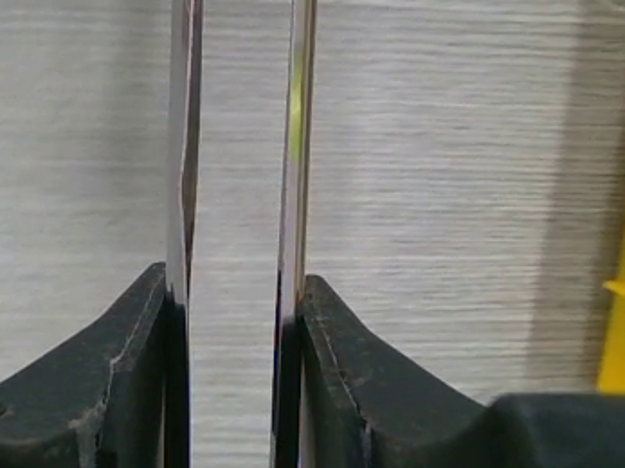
| depth to pixel 0,198 (cm) | 21.6 |
| distance between pixel 33,279 and pixel 130,85 (cm) | 7.1 |
| sensor-to-pixel 456,413 distance (cm) | 7.7 |
| pixel 445,108–pixel 328,418 distance (cm) | 17.5 |
| closer: pixel 445,108 or pixel 328,418 | pixel 328,418 |
| depth to pixel 130,85 (cm) | 21.7 |
| depth at pixel 26,423 (cm) | 6.8 |
